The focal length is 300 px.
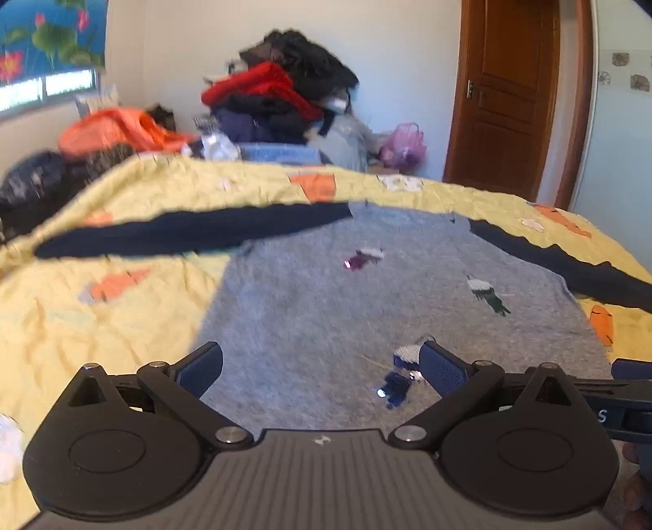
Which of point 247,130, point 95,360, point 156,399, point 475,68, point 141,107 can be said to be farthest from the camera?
point 141,107

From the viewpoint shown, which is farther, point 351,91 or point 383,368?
point 351,91

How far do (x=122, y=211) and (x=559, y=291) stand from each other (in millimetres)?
685

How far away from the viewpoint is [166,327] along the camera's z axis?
248mm

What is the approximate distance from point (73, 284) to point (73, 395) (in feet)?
1.038

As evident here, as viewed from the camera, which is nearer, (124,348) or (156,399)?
(156,399)

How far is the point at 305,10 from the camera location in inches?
65.67

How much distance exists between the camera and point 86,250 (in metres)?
0.342

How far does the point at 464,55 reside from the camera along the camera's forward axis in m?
1.660

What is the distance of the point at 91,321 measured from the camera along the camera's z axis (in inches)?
9.40

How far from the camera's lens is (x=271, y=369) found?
0.705 ft

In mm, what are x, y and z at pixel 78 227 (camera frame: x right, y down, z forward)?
(-404, -74, 386)

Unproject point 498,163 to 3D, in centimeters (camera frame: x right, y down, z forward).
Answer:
(142.1, -87.2, 205.9)

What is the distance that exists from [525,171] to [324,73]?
5.806 ft

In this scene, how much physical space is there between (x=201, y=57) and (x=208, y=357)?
2733 mm

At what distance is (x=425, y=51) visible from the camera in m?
1.736

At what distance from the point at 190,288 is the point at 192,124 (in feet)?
8.326

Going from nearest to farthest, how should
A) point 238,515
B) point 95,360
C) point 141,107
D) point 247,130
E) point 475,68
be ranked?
1. point 238,515
2. point 95,360
3. point 247,130
4. point 475,68
5. point 141,107

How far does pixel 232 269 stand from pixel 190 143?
65.4 cm

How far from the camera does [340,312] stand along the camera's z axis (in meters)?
0.272

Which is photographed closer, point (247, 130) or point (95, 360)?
point (95, 360)

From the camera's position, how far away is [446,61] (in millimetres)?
1747

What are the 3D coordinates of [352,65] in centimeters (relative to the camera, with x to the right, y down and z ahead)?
(22.4, -151.8, 188.6)
